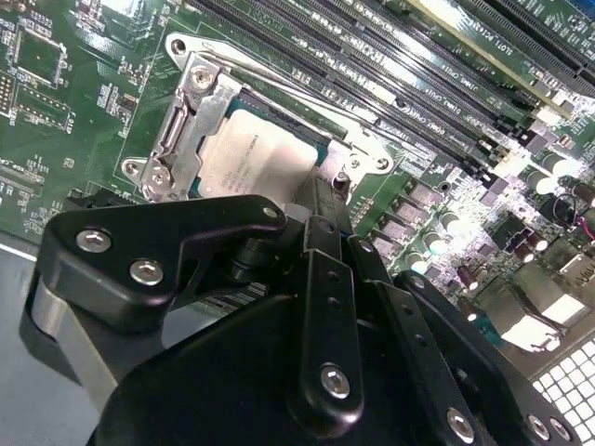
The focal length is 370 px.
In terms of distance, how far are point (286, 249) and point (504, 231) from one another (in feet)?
0.404

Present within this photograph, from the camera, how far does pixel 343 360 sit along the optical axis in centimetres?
6.8

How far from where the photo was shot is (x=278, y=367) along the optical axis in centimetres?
6.9

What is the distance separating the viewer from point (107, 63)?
14.2 cm

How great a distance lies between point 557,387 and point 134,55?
0.233m

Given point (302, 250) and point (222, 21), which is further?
point (222, 21)

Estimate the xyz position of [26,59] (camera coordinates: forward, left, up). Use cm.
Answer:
(14.1, 10.4, 6.2)

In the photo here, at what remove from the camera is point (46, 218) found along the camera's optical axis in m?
0.176

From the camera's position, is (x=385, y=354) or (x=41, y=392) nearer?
(x=385, y=354)

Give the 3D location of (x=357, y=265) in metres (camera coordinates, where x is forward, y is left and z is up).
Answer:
(0.114, -0.019, -0.014)

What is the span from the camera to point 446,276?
0.638 ft

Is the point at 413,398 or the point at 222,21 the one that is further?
the point at 222,21

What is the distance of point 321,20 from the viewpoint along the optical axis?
133 millimetres

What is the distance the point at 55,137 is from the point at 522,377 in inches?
7.43

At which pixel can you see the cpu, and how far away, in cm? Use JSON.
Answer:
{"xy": [256, 159], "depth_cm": 15.3}

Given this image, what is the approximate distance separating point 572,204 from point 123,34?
0.678 ft

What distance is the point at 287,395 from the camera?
2.49 inches

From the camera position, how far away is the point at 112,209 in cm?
7.9
